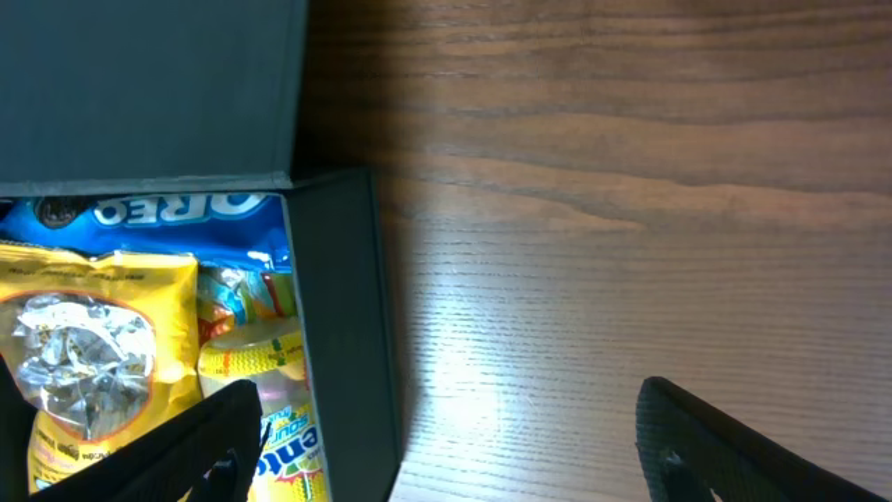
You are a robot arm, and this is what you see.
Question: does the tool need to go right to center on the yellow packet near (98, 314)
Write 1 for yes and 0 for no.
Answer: 0

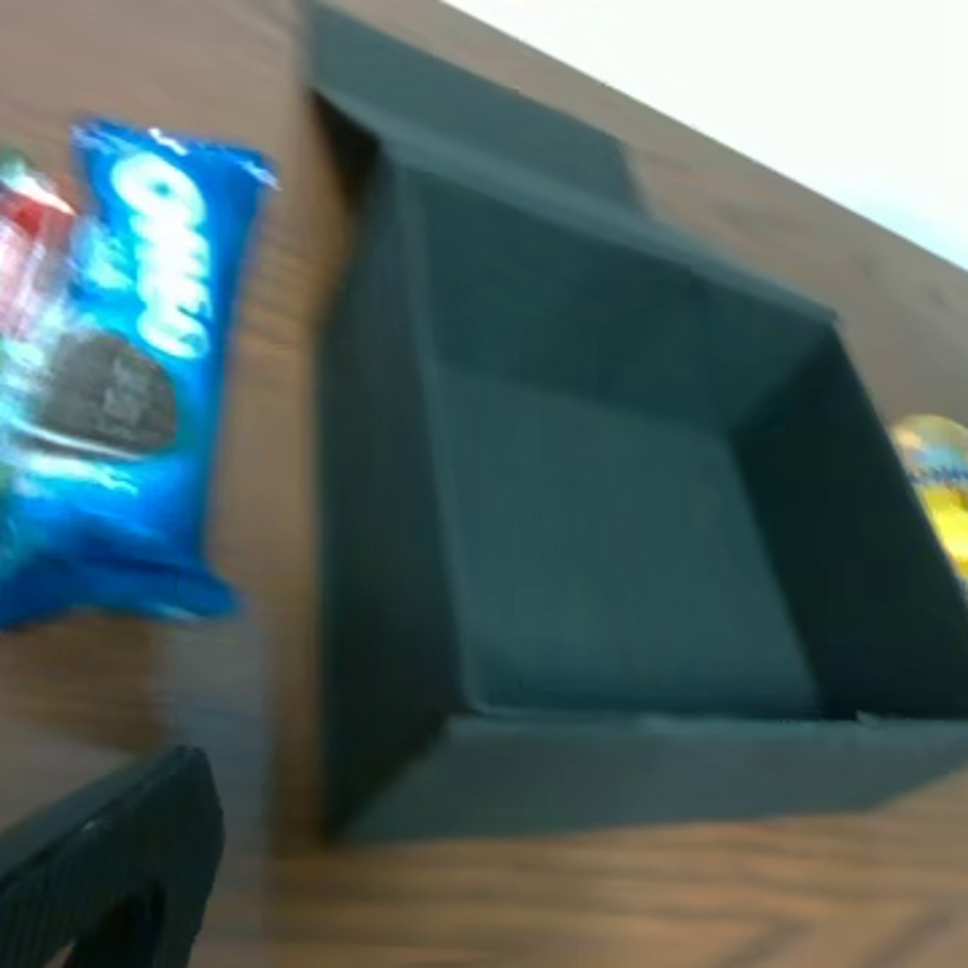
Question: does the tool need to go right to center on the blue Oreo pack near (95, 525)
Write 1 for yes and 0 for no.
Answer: 0

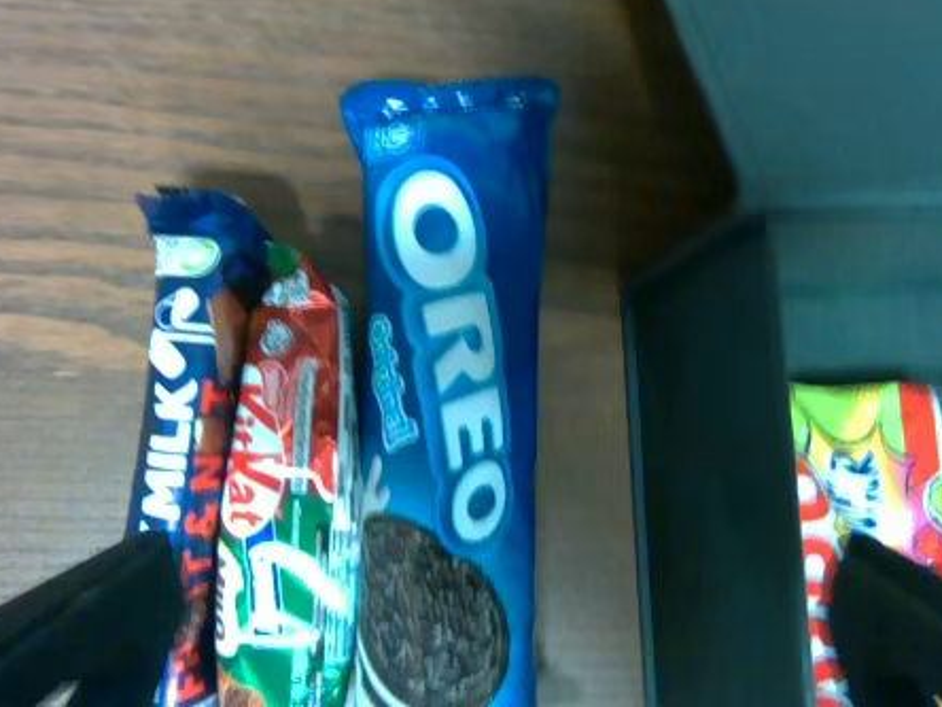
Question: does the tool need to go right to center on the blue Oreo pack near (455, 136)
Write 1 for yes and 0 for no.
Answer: 0

